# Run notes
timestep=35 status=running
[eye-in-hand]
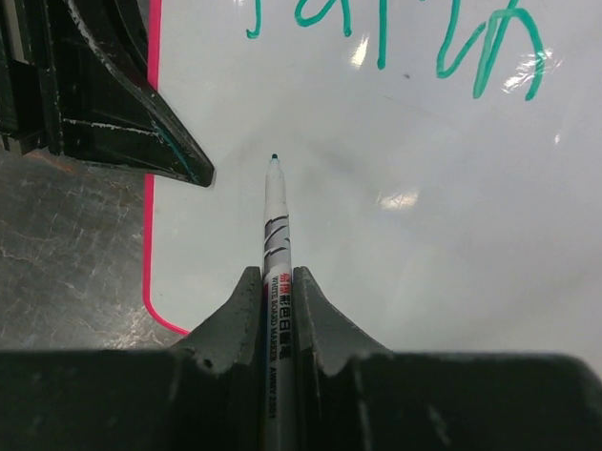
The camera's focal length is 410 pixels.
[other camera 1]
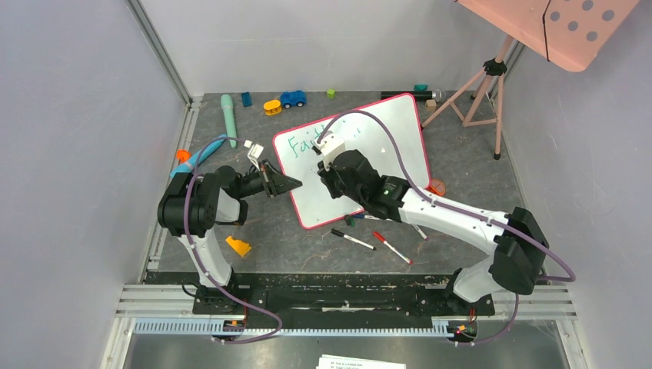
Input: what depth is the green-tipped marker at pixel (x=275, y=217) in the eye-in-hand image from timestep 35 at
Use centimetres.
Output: 15.4 centimeters
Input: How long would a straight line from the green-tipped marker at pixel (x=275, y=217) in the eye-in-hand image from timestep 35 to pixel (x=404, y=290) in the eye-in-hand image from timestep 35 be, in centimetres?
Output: 11.5 centimeters
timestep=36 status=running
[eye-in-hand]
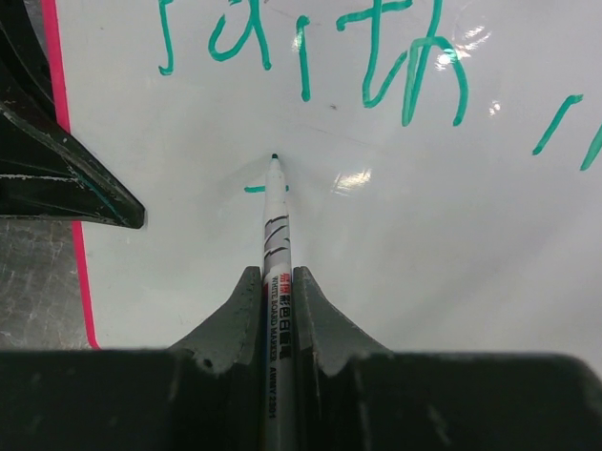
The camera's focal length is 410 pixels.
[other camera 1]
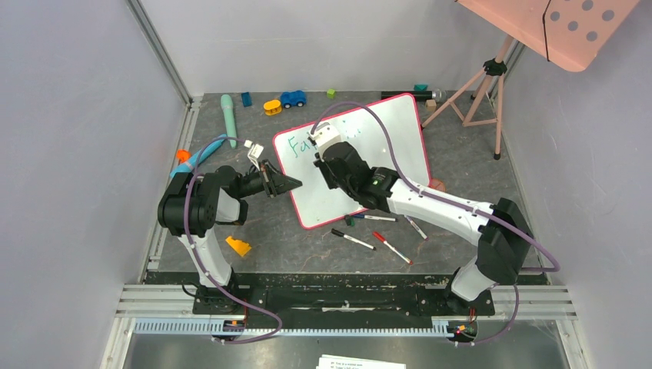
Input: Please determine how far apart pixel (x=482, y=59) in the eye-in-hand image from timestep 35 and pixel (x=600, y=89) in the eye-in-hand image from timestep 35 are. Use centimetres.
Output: 4.6 centimeters
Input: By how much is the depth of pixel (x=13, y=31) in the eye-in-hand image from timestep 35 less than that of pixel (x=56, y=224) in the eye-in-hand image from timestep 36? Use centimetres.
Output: 14.0 centimeters
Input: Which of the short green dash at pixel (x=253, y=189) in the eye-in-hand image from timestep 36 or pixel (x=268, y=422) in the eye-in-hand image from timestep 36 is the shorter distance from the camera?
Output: Pixel (x=268, y=422) in the eye-in-hand image from timestep 36
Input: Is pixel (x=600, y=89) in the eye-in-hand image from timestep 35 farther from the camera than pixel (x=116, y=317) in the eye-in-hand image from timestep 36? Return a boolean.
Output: False
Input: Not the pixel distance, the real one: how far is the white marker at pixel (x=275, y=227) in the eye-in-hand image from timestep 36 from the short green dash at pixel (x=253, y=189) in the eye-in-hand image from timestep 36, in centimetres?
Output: 5.0 centimeters
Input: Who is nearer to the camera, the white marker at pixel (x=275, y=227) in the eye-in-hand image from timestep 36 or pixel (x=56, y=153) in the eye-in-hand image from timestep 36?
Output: The white marker at pixel (x=275, y=227) in the eye-in-hand image from timestep 36
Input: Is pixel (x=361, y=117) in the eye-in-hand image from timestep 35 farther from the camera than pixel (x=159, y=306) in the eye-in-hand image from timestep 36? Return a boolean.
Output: False
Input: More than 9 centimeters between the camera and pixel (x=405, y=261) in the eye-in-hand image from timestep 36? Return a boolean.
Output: True
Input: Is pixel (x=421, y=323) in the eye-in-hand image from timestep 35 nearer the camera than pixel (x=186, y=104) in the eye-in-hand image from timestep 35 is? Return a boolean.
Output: False
